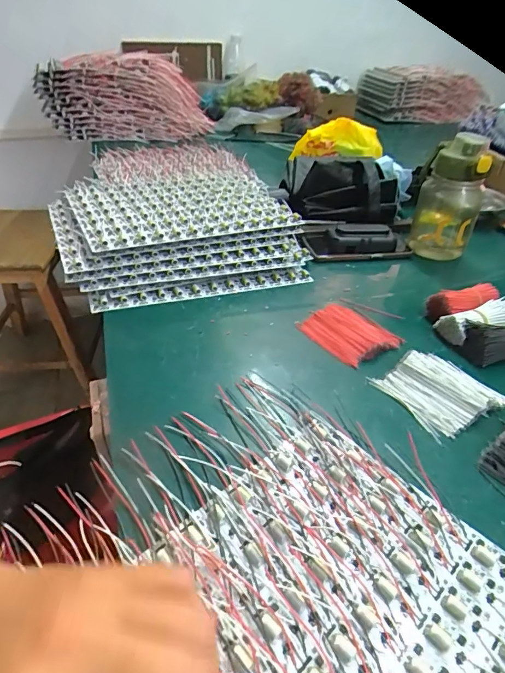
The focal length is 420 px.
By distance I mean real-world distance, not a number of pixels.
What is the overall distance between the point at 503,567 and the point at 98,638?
263 mm

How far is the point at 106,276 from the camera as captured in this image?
0.495 metres

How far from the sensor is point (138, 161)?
89.7 centimetres

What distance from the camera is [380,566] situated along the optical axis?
272 millimetres

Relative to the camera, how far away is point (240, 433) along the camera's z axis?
0.356m

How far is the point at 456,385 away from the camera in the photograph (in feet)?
1.302

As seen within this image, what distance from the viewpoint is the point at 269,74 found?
1.355 m

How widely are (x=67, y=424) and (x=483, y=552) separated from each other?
1.998ft

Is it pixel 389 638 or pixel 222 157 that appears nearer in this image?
pixel 389 638

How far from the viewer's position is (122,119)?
107.8 cm

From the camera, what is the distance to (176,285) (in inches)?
20.70

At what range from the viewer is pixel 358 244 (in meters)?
0.625

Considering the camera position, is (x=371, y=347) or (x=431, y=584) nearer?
(x=431, y=584)

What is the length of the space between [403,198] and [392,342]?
0.389 metres

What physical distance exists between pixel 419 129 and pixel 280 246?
41.24 inches

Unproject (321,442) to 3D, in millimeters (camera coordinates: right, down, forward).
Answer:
(57, 88, 349)

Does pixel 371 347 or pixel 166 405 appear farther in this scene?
pixel 371 347

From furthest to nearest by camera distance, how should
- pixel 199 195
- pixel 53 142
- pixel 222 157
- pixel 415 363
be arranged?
pixel 53 142
pixel 222 157
pixel 199 195
pixel 415 363

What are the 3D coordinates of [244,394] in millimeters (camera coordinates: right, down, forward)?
(-7, 55, 395)

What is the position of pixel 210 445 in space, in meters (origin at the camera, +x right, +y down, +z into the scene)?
(-0.034, 0.089, 0.343)

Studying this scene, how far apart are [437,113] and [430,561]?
54.32 inches

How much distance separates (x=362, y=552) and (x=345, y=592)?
0.029m

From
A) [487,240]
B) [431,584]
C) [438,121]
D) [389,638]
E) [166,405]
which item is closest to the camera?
[389,638]
